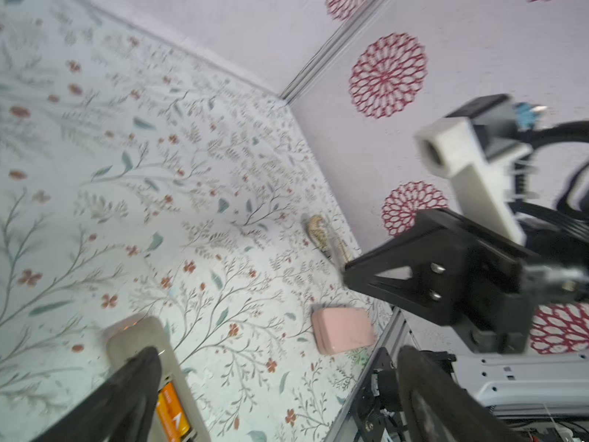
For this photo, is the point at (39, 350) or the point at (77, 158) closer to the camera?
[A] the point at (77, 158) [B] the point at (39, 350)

[B]

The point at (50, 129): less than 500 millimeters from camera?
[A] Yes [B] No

[A]

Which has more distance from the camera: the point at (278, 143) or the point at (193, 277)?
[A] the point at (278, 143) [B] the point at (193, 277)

[A]

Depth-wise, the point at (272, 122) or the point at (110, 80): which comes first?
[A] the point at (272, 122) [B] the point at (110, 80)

[B]

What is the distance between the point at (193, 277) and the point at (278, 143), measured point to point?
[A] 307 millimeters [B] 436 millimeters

[B]

